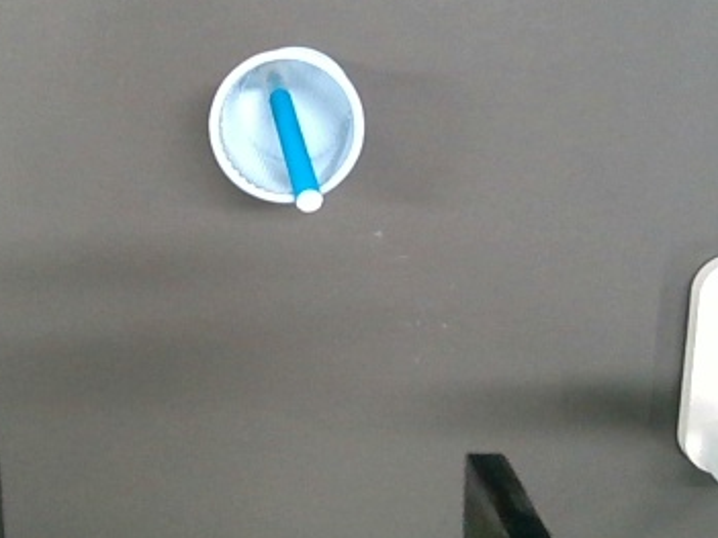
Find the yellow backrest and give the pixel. There isn't a yellow backrest in this view.
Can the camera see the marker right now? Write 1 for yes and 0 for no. 1
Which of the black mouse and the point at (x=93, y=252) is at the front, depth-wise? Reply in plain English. I can't spot any black mouse.
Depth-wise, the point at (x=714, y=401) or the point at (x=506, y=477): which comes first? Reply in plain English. The point at (x=506, y=477) is in front.
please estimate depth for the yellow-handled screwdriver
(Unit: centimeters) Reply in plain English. I can't answer that: there isn't a yellow-handled screwdriver in the photo.
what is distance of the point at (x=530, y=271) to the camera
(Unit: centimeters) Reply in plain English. It's about 59.4 centimeters away.
